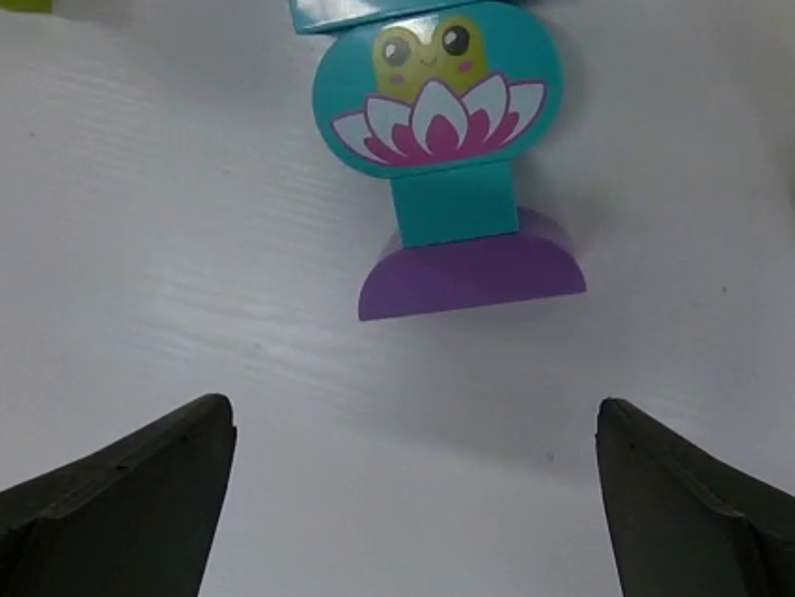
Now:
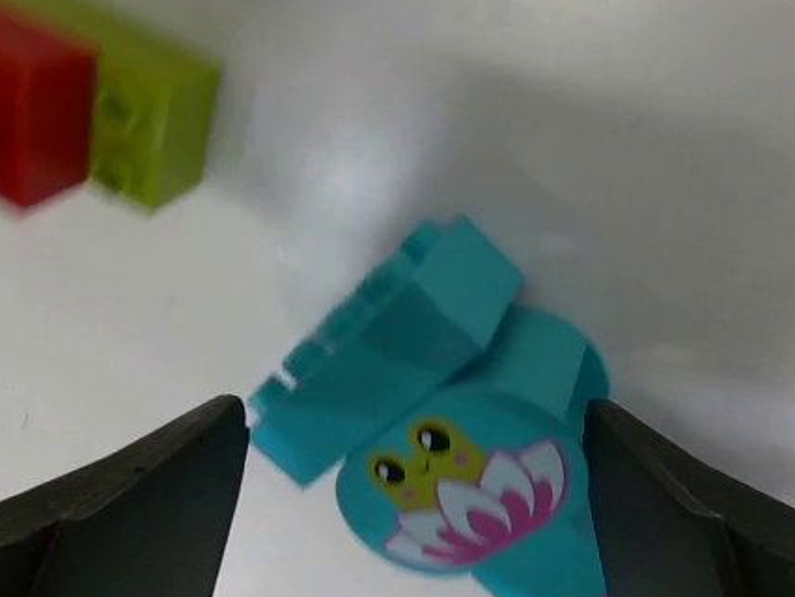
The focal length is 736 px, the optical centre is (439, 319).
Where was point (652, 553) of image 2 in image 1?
on the gripper
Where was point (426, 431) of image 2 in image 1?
moved
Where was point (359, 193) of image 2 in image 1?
out of view
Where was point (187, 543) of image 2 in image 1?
on the gripper
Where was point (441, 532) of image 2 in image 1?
moved
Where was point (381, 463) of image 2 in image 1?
moved
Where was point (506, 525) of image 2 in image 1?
moved
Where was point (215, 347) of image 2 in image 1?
[76, 169]
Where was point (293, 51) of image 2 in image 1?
out of view
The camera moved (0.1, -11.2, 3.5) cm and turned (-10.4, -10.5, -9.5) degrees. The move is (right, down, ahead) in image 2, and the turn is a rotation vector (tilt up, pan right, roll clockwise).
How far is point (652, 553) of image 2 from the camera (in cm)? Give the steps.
Same point in image 1: it moves with the camera, so can't triangulate
Depth by eye ≈ 10.0 cm
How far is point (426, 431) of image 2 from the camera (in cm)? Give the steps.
Same point in image 1: it moved, so can't triangulate
Depth by eye ≈ 14.6 cm
